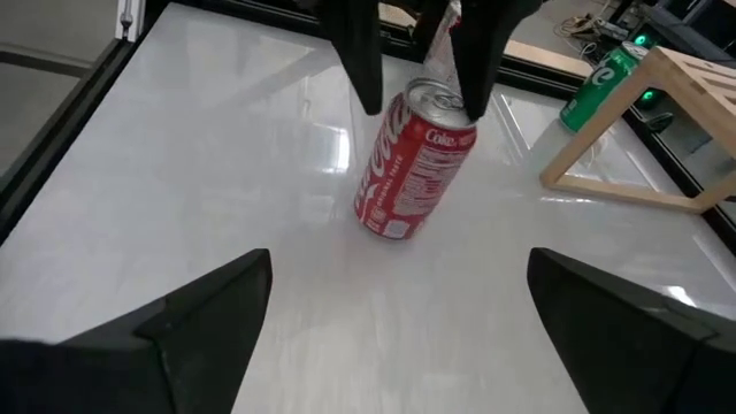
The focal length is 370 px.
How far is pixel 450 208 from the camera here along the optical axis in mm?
369

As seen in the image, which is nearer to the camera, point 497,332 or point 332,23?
point 332,23

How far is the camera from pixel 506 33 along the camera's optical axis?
24.3 centimetres

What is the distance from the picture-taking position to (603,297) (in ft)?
0.26

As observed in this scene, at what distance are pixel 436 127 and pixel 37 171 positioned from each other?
28.7 centimetres

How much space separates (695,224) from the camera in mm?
479

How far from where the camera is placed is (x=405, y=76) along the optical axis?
1.675 ft

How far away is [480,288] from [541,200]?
0.529 feet

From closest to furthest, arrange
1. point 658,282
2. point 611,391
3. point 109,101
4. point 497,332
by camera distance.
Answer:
point 611,391, point 497,332, point 109,101, point 658,282

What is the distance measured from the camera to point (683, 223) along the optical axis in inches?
18.62

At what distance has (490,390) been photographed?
26.3 cm

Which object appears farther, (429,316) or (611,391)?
(429,316)

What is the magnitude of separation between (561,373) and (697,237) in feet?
1.07

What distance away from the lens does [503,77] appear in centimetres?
57.5

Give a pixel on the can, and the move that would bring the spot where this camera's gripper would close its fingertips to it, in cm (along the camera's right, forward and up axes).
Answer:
(416, 161), offset (2.3, 14.3, 4.9)

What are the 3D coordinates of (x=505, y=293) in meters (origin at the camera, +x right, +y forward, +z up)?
(0.120, 0.321, -0.075)

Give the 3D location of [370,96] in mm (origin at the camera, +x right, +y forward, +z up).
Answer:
(2, 215, 64)

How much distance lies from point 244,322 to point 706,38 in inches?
172.15
